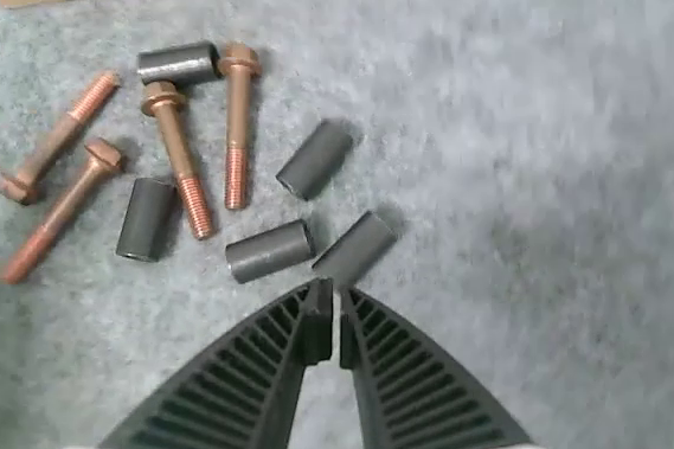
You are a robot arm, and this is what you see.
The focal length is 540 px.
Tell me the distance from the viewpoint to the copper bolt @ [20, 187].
Roughly 24 centimeters
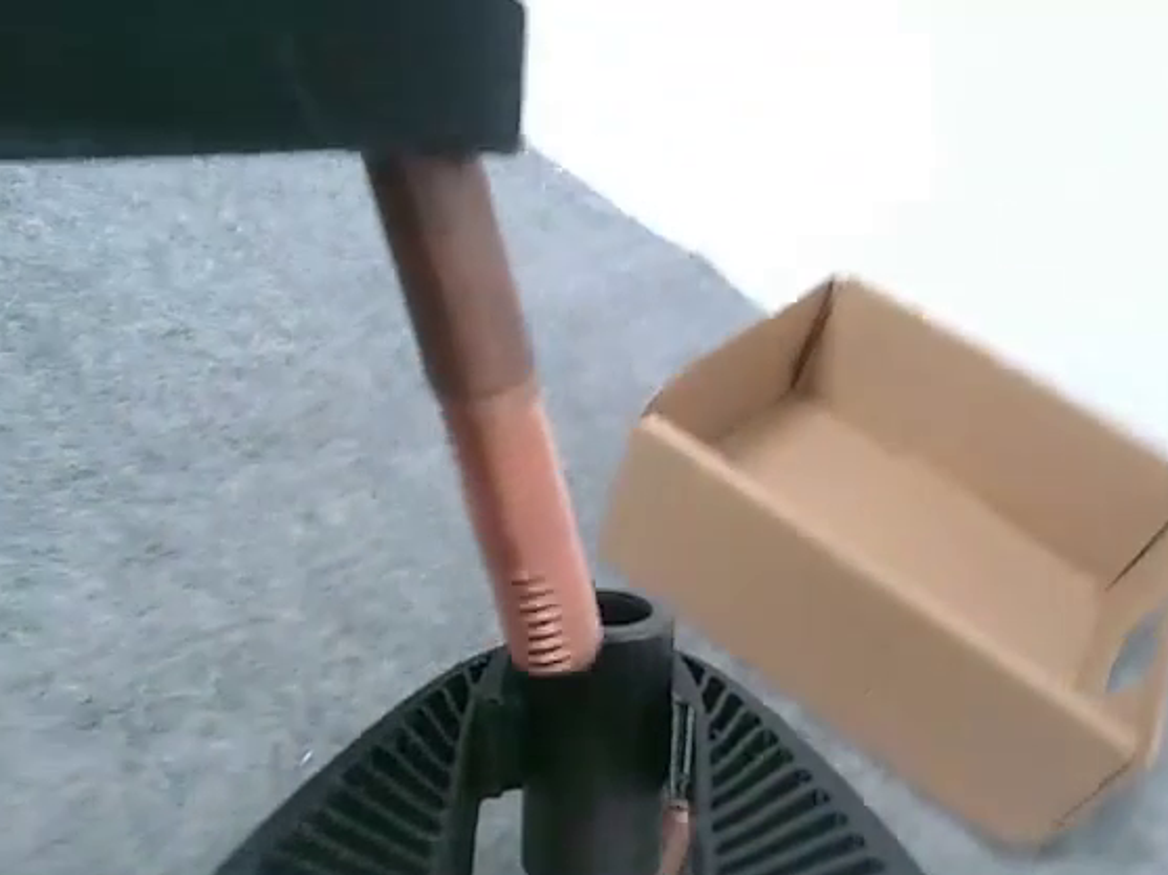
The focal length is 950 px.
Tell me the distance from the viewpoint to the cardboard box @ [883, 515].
Roughly 43 centimeters
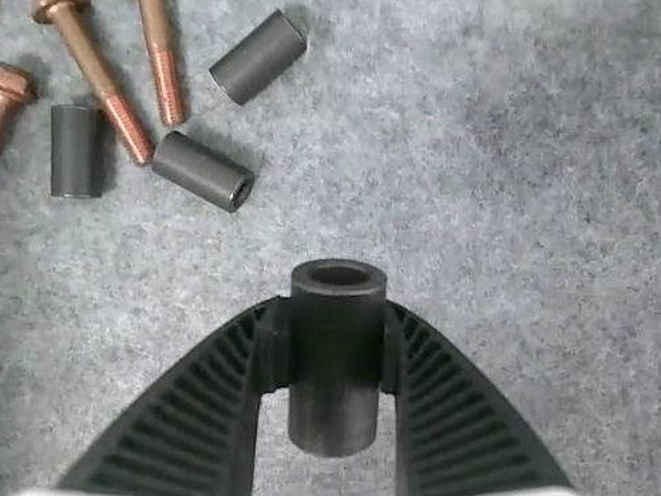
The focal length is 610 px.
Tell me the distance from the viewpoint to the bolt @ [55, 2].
Roughly 22 centimeters
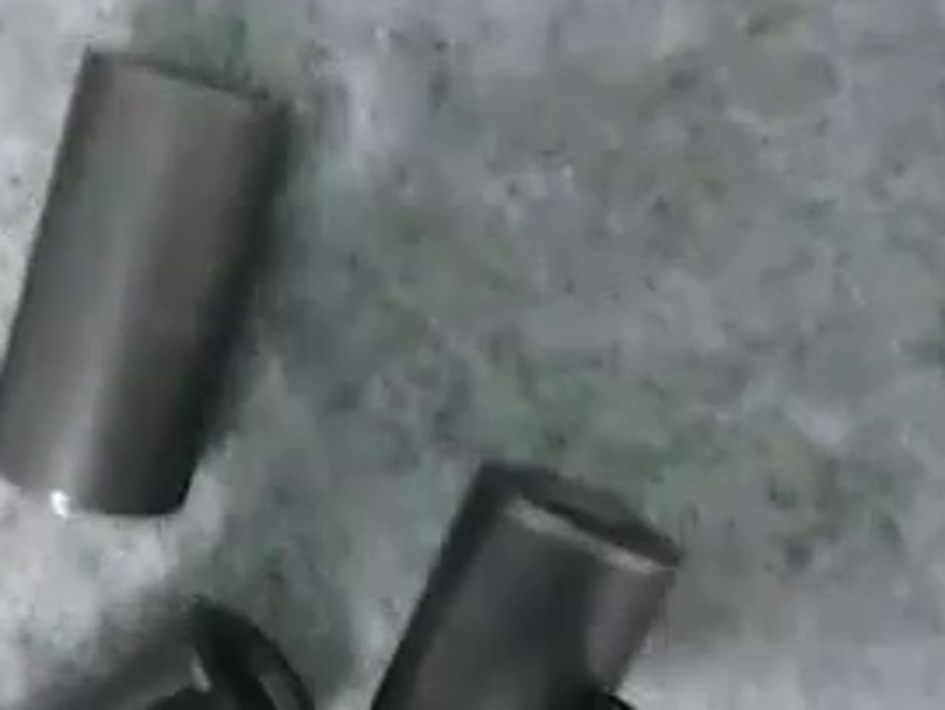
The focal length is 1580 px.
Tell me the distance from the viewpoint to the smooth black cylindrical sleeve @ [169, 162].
Roughly 12 centimeters
